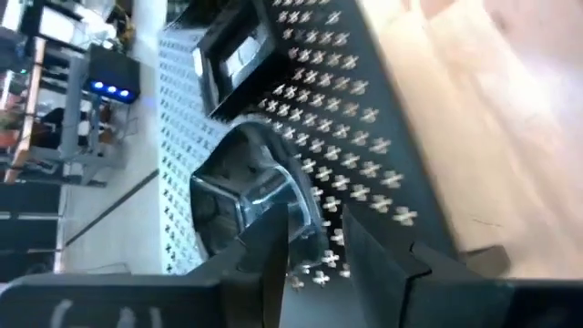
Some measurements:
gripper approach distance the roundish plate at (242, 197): 0.030 m
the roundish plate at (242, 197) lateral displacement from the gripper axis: left 0.034 m
